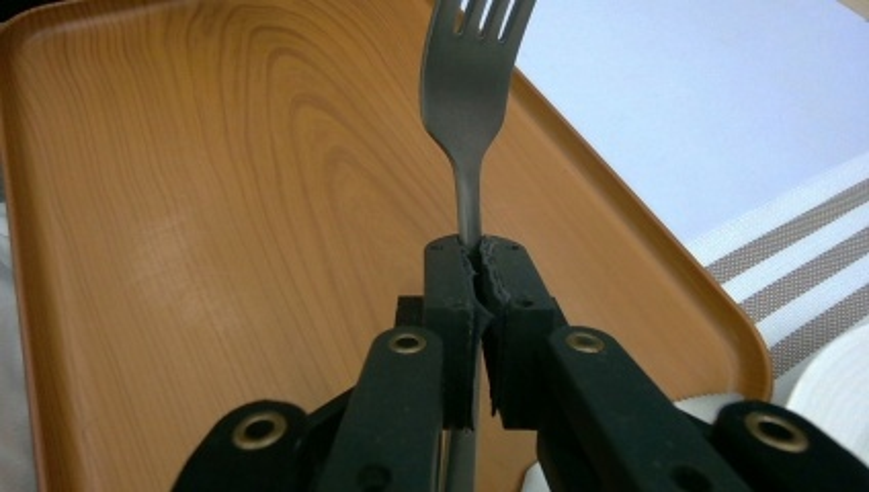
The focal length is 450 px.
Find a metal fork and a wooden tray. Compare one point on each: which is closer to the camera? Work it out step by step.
Metal fork: at (474, 35), depth ~ 9.6 cm
Wooden tray: at (230, 181), depth ~ 22.5 cm
Depths: 9.6 < 22.5
Answer: metal fork
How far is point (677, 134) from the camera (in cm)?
27.5
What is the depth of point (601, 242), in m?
0.222
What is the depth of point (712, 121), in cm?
28.4
